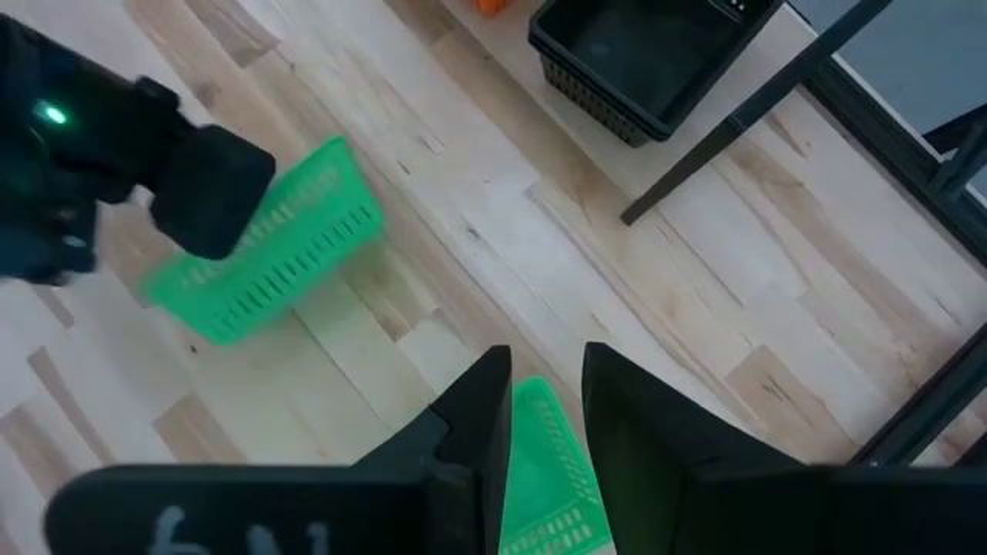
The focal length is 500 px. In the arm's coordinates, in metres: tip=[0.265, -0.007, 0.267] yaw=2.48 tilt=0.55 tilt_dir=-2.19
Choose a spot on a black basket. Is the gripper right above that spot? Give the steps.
Black basket: at (639, 54)
Where the gripper would land: (522, 372)
Offset right in the picture ≈ 0.088 m
Offset up in the picture ≈ 0.237 m
Picture right, in the arm's axes = (cos(yaw), sin(yaw)) = (cos(2.48), sin(2.48)) = (-0.789, 0.614)
Picture up, in the arm's axes = (-sin(yaw), cos(yaw)) = (-0.614, -0.789)
Move = offset right * picture right + offset up * picture up = 0.088 * (-0.789, 0.614) + 0.237 * (-0.614, -0.789) = (-0.215, -0.133) m
Target = tip + move = (0.265, -0.007) + (-0.215, -0.133) = (0.050, -0.140) m
Distance to move = sqrt((-0.215)^2 + (-0.133)^2) = 0.253 m
Lined up (within 0.02 m)? 0.253 >= 0.02, so no
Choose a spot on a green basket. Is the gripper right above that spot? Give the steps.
Green basket: at (552, 503)
Where the gripper would land: (522, 372)
Offset right in the picture ≈ 0.022 m
Offset up in the picture ≈ -0.097 m
Picture right, in the arm's axes = (cos(yaw), sin(yaw)) = (cos(2.48), sin(2.48)) = (-0.789, 0.614)
Picture up, in the arm's axes = (-sin(yaw), cos(yaw)) = (-0.614, -0.789)
Move = offset right * picture right + offset up * picture up = 0.022 * (-0.789, 0.614) + (-0.097) * (-0.614, -0.789) = (0.042, 0.090) m
Target = tip + move = (0.265, -0.007) + (0.042, 0.090) = (0.307, 0.083) m
Distance to move = sqrt(0.042^2 + 0.090^2) = 0.099 m
Lined up (within 0.02 m)? 0.099 >= 0.02, so no
